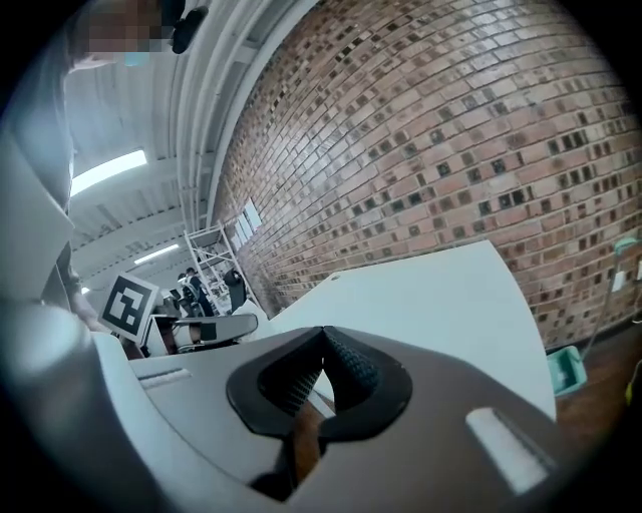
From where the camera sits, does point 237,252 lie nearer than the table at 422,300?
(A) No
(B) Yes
(A) No
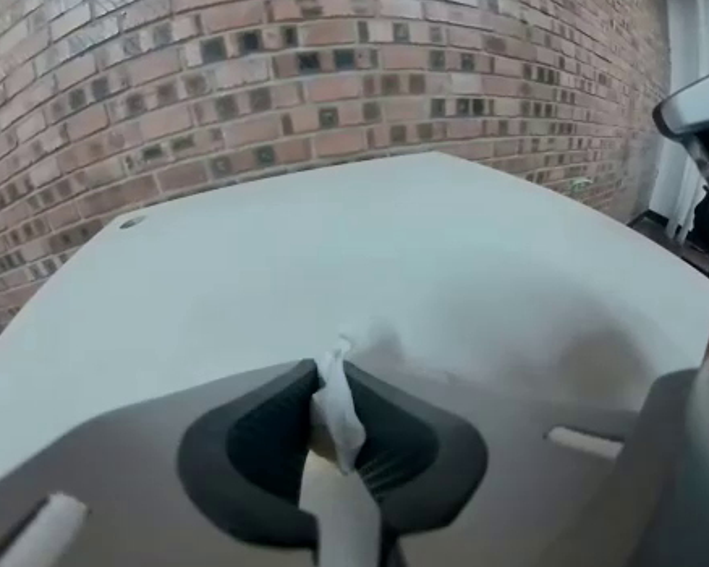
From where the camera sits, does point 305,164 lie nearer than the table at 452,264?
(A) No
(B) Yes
(A) No
